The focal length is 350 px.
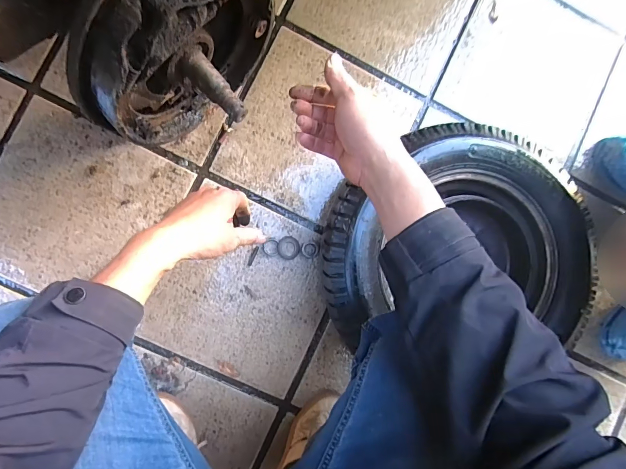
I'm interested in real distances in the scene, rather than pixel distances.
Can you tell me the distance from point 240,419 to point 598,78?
3.334 feet

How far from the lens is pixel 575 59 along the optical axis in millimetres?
806

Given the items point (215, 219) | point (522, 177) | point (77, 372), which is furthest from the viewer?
point (522, 177)

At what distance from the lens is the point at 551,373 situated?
0.242 meters

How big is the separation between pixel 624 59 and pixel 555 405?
0.925 m

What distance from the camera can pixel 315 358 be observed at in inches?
25.93

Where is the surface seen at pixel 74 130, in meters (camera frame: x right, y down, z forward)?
(-0.429, -0.185, 0.599)

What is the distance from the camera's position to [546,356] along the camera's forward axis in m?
0.257

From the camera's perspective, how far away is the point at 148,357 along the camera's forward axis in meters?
0.605

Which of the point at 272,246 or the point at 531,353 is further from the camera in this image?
the point at 272,246

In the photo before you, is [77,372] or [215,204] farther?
[215,204]

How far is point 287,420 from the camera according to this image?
0.639 m

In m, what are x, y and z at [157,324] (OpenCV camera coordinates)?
(-0.285, 0.165, 0.608)

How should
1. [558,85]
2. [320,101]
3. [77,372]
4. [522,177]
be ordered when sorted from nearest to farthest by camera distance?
[77,372] < [320,101] < [522,177] < [558,85]

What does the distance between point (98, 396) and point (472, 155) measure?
63.4 centimetres

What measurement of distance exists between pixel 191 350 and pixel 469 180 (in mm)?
587

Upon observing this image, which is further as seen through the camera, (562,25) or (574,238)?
(562,25)

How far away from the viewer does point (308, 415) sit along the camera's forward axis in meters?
0.614

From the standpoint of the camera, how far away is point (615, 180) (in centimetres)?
79.6

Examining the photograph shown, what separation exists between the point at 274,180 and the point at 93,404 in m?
0.475

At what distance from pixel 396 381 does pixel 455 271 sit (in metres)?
0.131

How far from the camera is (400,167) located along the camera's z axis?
12.32 inches

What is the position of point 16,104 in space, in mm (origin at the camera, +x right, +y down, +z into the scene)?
(-524, -229, 584)
